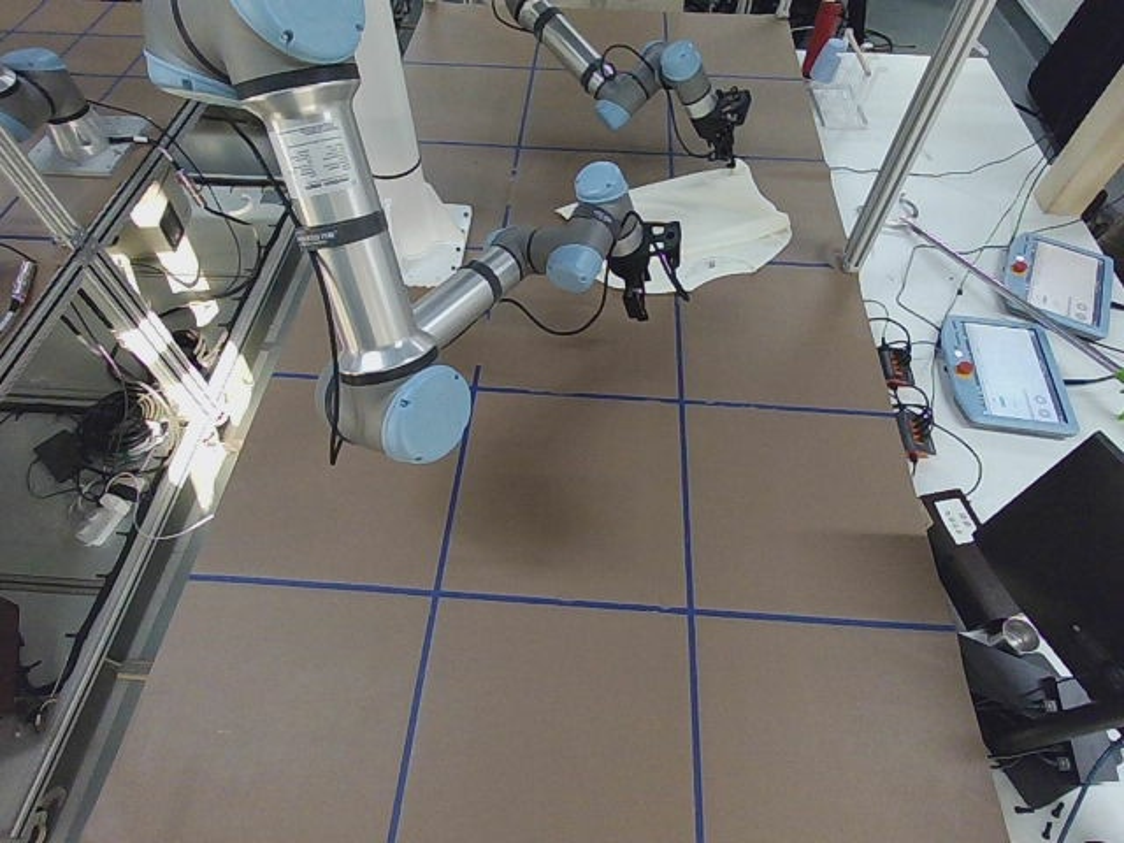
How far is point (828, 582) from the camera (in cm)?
103.0
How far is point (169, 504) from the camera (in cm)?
191.5
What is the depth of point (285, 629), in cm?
98.6
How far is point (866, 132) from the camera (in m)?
1.936
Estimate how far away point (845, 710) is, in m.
0.925
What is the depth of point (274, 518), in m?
1.092
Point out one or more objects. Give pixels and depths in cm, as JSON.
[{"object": "red bottle", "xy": [824, 27], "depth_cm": 197.8}, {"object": "white wire rack", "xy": [840, 100], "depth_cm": 200.9}, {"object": "black stand with metal cup", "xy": [1045, 742], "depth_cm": 95.4}, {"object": "pink metal rod", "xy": [1014, 292], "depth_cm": 150.2}, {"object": "wooden board", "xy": [1091, 160], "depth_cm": 159.1}, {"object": "black monitor panel", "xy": [1058, 540], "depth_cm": 86.1}]
